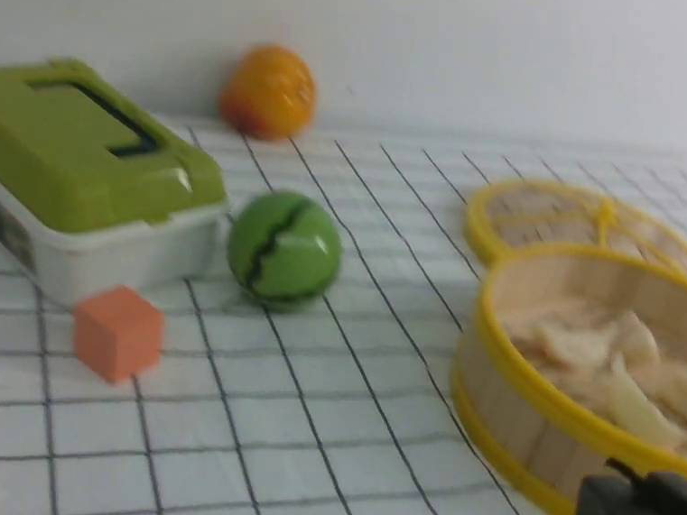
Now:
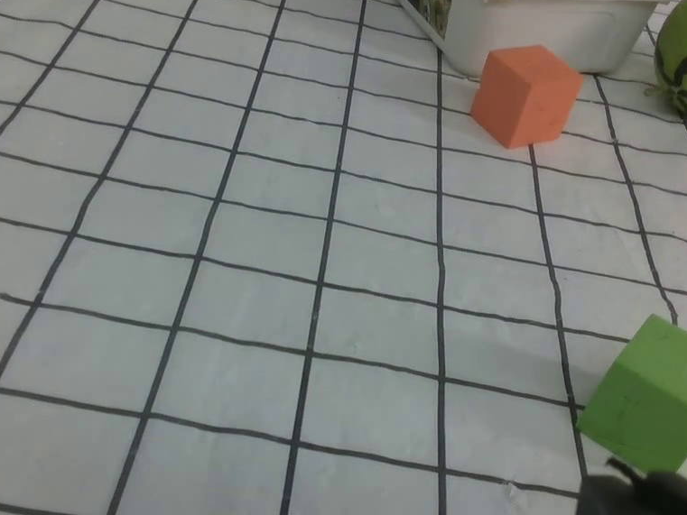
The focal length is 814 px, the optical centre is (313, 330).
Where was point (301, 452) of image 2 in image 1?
out of view
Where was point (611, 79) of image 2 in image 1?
[201, 281]
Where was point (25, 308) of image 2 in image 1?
out of view
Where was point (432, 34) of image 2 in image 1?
[26, 272]
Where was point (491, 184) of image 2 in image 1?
[101, 432]
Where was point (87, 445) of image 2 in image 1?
out of view
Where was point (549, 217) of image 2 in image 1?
[156, 455]
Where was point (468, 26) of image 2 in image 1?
[55, 274]
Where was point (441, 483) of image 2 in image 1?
out of view
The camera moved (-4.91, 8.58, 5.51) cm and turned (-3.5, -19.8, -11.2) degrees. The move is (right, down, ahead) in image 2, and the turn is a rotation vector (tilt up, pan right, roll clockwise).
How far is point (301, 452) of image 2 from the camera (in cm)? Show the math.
Same point in image 1: out of view, so can't triangulate
Depth ≈ 25.2 cm
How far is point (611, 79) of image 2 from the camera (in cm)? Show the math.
Same point in image 1: (201, 281)
Lens distortion: small
With the camera's turn undone = (201, 281) rotated by (3.5, 19.8, 11.2) degrees = (501, 236)
Parallax in y = 236 - 79 = 157 px
Pixels from centre = 236 - 330 = -94 px
Depth = (focal length · move down - pixels from centre · move ahead) / parallax = (814 · 8.58 - (-94) · 5.51) / 157 = (6984.12 - (-517.94)) / 157 = 7502.06 / 157 = 47.8 cm
